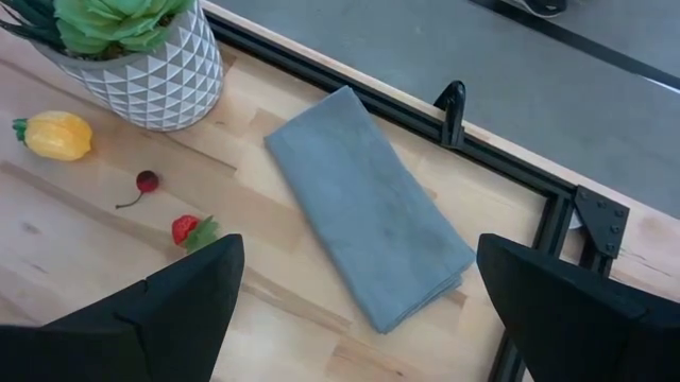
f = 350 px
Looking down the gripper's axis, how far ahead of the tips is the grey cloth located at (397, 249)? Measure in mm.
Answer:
220
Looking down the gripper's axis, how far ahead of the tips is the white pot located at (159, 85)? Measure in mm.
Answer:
216
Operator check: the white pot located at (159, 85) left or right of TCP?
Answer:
left
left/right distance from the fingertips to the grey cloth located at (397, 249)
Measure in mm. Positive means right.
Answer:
+50
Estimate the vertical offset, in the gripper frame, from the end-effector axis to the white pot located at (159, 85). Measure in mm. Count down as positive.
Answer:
-36
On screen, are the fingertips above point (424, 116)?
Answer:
no
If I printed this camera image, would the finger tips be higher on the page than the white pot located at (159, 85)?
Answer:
no
